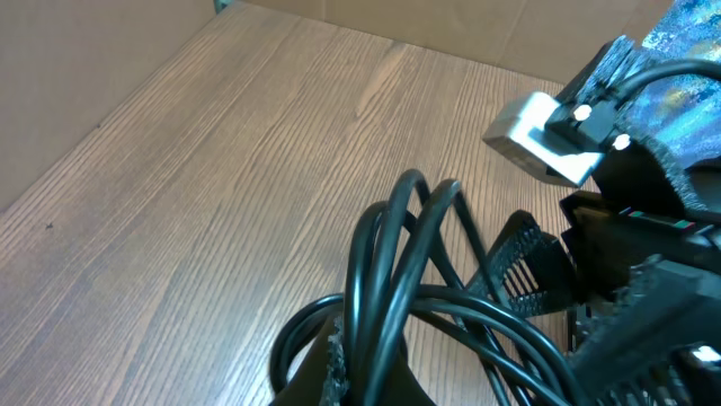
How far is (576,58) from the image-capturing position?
0.69 metres

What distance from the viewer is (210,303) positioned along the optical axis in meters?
0.44

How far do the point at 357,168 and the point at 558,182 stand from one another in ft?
1.39

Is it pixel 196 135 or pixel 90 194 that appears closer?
pixel 90 194

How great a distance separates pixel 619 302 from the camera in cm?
12.0

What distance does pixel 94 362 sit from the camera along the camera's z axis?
39.1 centimetres

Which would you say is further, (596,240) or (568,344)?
(568,344)

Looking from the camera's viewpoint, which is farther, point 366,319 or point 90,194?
point 90,194

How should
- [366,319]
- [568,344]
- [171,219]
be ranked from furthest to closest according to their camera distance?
1. [171,219]
2. [568,344]
3. [366,319]

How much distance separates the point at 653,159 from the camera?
14.0cm

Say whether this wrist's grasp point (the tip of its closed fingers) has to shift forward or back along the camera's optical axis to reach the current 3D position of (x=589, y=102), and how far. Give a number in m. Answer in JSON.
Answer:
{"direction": "forward", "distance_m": 0.044}

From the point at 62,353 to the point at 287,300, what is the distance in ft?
0.80

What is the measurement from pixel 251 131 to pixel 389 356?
579 millimetres

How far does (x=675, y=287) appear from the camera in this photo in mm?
107

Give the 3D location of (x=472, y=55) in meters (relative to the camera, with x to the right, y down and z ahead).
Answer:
(0.228, -0.303, 0.749)

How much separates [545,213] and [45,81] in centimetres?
72.7

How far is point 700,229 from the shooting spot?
4.86 inches

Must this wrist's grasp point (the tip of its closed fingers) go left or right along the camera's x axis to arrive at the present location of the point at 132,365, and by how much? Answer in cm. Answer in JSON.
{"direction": "left", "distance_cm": 24.7}

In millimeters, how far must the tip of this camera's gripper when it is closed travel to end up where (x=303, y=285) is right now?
377

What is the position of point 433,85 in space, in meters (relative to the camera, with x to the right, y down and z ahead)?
(0.137, -0.227, 0.703)

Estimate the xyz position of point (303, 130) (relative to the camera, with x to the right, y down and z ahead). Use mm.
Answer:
(-97, -122, 610)

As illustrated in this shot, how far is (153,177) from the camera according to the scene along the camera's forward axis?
53.1 cm

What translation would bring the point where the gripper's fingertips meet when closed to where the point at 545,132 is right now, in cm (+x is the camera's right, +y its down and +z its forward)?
(7.6, -6.3, 5.4)

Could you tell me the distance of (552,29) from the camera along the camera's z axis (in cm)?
66.2

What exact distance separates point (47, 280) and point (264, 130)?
346 mm

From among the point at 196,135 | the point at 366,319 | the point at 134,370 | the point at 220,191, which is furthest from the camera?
the point at 196,135

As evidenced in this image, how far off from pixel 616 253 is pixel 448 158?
0.45 meters
